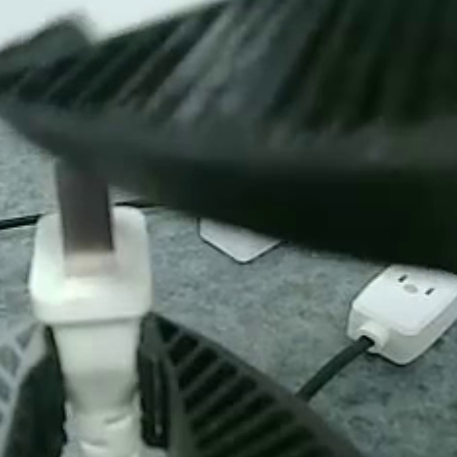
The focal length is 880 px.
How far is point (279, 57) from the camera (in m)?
0.07
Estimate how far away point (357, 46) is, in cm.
6.5
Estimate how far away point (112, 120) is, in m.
0.07
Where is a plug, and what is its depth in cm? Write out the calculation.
Pixel: (403, 310)
Edges: (375, 278), (436, 339)
Apparent size = sqrt((436 - 375)^2 + (339 - 278)^2) = 86 px
Real size ≈ 3.3 cm
Distance = focal length * real size / apparent size = 880 * 3.3 / 86 = 33.8 cm
